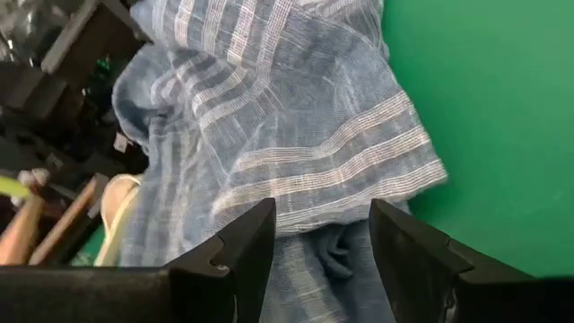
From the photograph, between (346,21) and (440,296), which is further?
(346,21)

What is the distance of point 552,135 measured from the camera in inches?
4.40

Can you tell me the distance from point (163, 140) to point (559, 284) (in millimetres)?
294

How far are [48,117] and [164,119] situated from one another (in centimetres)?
12.9

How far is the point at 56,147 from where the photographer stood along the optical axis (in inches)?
12.68

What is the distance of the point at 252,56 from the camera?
0.175m

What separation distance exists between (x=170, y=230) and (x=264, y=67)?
13.6cm

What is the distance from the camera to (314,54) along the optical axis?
0.167 meters

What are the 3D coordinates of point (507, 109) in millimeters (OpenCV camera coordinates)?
(96, -24, 126)

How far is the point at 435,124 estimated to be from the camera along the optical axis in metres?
0.145

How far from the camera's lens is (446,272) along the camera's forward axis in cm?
6.0

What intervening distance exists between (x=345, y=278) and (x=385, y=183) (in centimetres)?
4.6

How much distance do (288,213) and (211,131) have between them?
8.5 cm

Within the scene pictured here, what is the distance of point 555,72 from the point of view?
0.121 m

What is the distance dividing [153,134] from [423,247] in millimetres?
277

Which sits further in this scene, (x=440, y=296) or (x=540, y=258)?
(x=540, y=258)

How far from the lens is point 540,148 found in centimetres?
11.3

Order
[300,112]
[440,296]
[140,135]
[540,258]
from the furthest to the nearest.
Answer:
[140,135], [300,112], [540,258], [440,296]

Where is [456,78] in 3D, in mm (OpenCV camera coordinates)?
(86, -44, 149)

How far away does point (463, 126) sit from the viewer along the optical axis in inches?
5.36

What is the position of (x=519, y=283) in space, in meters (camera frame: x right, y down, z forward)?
(0.035, 0.018, 0.043)

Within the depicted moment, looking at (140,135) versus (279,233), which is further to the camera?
(140,135)

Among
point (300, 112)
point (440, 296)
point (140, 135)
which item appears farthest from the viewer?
point (140, 135)
